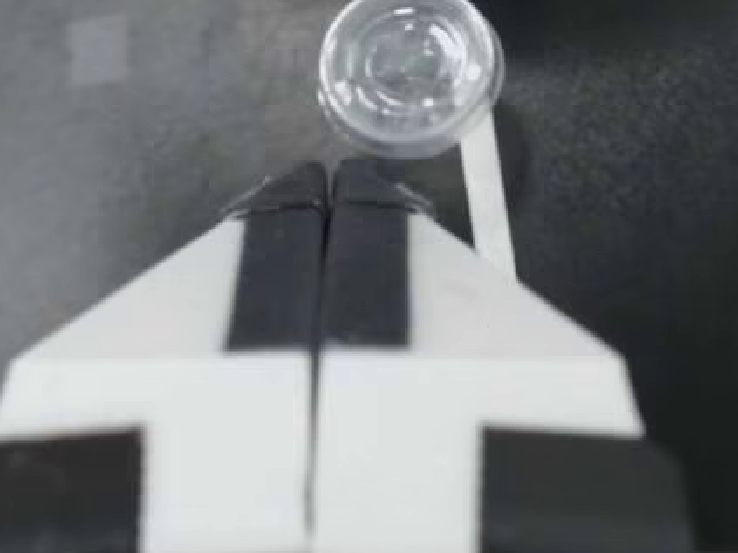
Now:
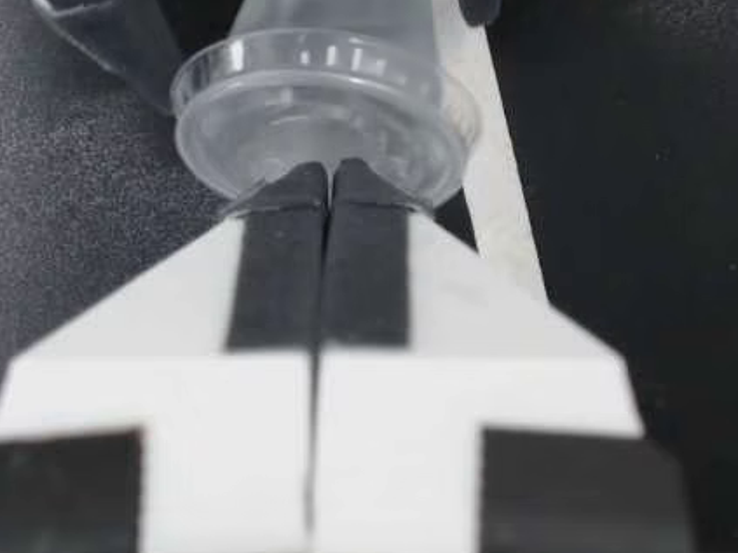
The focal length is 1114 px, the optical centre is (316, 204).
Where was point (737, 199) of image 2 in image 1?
[627, 190]
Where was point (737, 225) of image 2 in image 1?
[626, 205]
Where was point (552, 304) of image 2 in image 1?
[512, 244]
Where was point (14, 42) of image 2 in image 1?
[187, 64]
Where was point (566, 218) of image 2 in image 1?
[524, 195]
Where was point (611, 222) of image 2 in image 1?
[551, 199]
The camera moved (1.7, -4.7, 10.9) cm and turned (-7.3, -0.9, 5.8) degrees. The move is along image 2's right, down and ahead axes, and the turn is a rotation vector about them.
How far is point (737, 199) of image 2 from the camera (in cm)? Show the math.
Match in image 1: (627, 190)
Lens distortion: small
Without the rotation = (627, 190) rotated by (7.3, 0.9, -5.8) degrees = (639, 14)
Shift in y = 14 - 199 = -185 px
Pixels from centre = 14 - 204 = -190 px
Depth = (focal length · move down - pixels from centre · move ahead) / shift = (1114 · (-4.7) - (-190) · 10.9) / (-185) = (-5235.8 - (-2071)) / (-185) = -3164.8 / (-185) = 17.1 cm
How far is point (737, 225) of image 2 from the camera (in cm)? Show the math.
Match in image 1: (626, 205)
Lens distortion: small
Without the rotation = (626, 205) rotated by (7.3, 0.9, -5.8) degrees = (639, 29)
Shift in y = 29 - 225 = -196 px
Pixels from centre = 29 - 204 = -175 px
Depth = (focal length · move down - pixels from centre · move ahead) / shift = (1114 · (-4.7) - (-175) · 10.9) / (-196) = (-5235.8 - (-1907.5)) / (-196) = -3328.3 / (-196) = 17.0 cm
